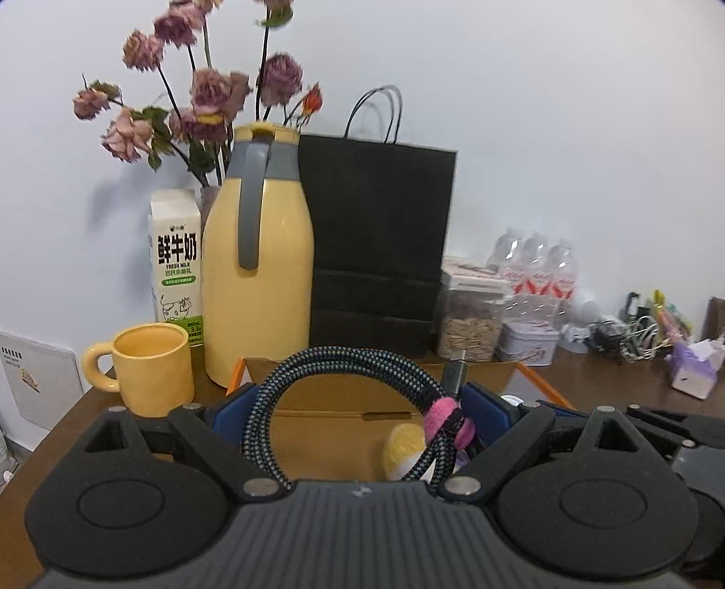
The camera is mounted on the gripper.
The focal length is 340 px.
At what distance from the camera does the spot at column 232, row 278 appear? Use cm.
34.7 cm.
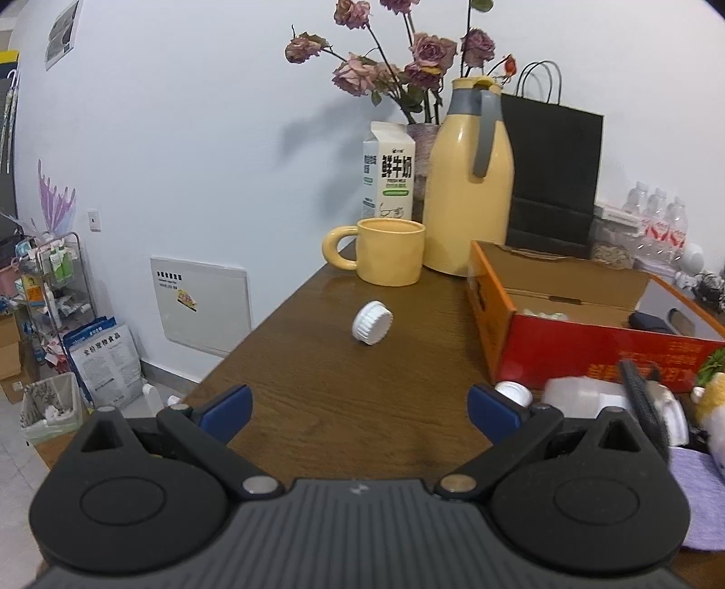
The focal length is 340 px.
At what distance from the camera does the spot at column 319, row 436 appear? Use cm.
21.6 cm.
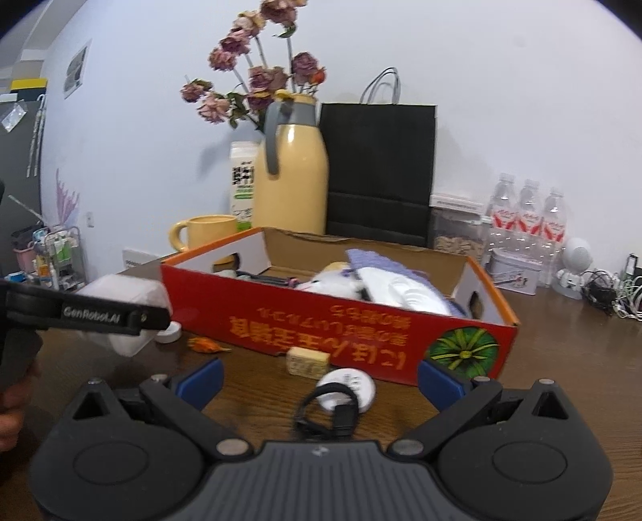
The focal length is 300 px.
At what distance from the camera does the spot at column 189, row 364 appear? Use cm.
23.9 cm.
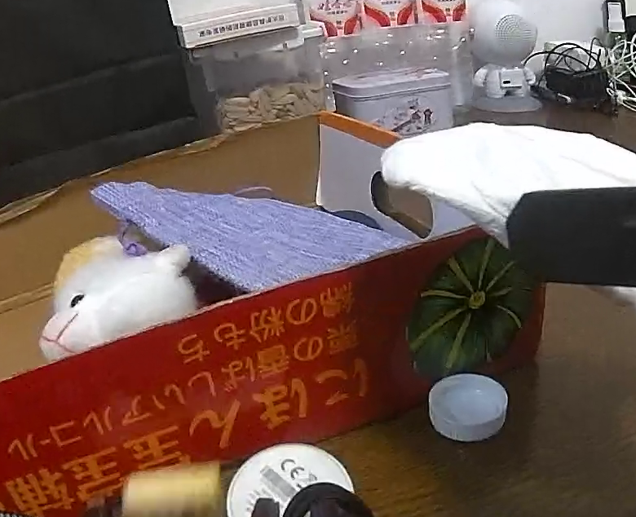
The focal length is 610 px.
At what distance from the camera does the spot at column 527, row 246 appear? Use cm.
12.1 cm.
